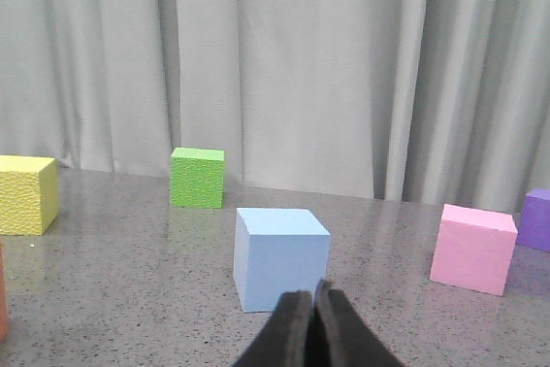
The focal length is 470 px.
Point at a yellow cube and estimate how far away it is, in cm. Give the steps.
Location: (29, 179)
Edge pixels: (29, 156), (29, 234)
Size in the image = 234 − 156 = 78 px
True size ≈ 7.7 cm
Depth = focal length × true size / size in the image = 470 × 7.7 / 78 = 46.4 cm
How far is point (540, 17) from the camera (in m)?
0.651
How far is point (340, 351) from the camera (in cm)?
8.5
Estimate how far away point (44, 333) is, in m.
0.294
